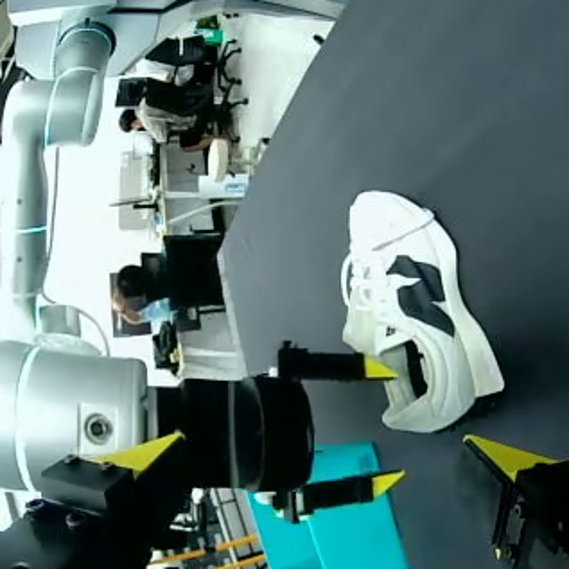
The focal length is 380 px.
[INFO] the shoe depth estimate: 34.9 centimeters
[INFO] the shoe breadth: 13.2 centimeters
